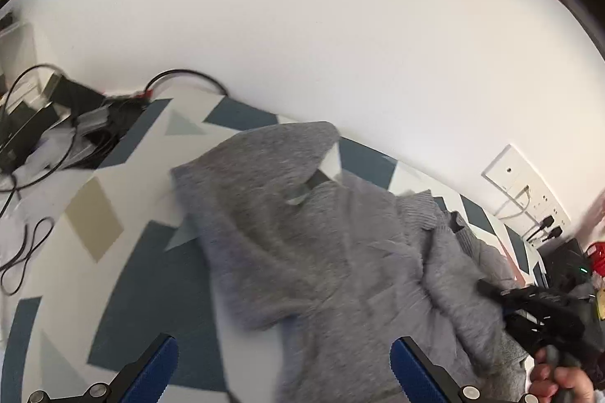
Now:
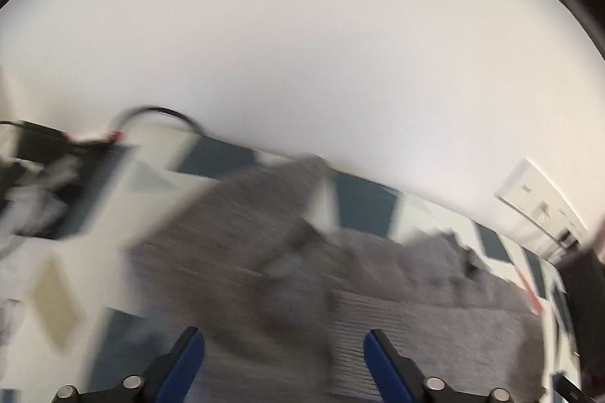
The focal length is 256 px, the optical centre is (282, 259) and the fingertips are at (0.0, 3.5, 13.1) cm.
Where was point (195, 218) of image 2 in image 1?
[228, 157]
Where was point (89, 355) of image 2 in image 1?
[124, 260]
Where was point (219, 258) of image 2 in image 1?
[251, 187]
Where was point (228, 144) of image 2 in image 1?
[251, 107]
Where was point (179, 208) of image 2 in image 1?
[212, 148]
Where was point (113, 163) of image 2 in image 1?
[145, 113]
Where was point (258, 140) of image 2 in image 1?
[277, 106]
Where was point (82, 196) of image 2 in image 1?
[113, 141]
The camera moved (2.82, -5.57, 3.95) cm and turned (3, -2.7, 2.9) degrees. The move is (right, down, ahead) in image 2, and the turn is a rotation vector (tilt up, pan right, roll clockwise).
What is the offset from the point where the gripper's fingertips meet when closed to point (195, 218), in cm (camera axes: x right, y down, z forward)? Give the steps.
Same point in image 1: (228, 157)
Lens distortion: too large to triangulate
Depth: about 22.1 cm
Right of the camera: about -7.9 cm
Down from the camera: about -3.8 cm
From the fingertips = (right, down, depth) - fingertips = (-7.9, -3.8, 22.1) - (0.0, 3.5, 13.1) = (-7.9, -7.3, 9.0) cm
Between the fingers? no
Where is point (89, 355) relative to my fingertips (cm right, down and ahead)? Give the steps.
Same point in image 1: (124, 260)
Lens distortion: too large to triangulate
Depth: about 14.2 cm
Right of the camera: about -14.5 cm
Down from the camera: about 7.2 cm
From the fingertips = (right, down, depth) - fingertips = (-14.5, 7.2, 14.2) - (0.0, 3.5, 13.1) = (-14.5, 3.7, 1.1) cm
Between the fingers? no
